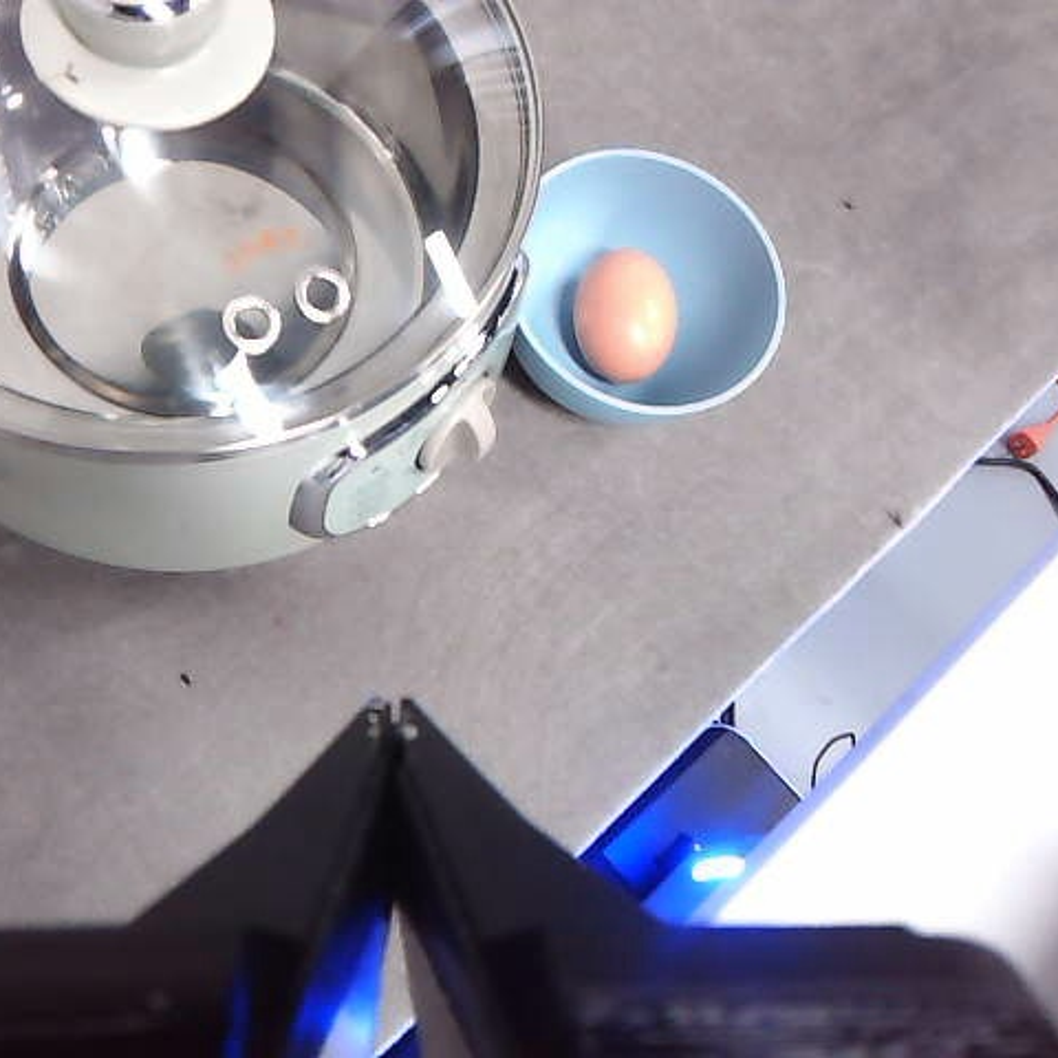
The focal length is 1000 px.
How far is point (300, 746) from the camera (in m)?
0.394
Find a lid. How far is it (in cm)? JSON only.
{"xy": [157, 225], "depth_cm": 41.2}
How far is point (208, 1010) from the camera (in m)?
0.052
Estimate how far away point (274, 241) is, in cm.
41.9
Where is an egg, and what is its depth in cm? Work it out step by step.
Pixel: (627, 303)
Edges: (625, 250), (625, 382)
Span in the image = 382 - 250 = 132 px
Physical span ≈ 5.7 cm
Depth = focal length * physical span / span in the image = 1000 * 5.7 / 132 = 43.2 cm
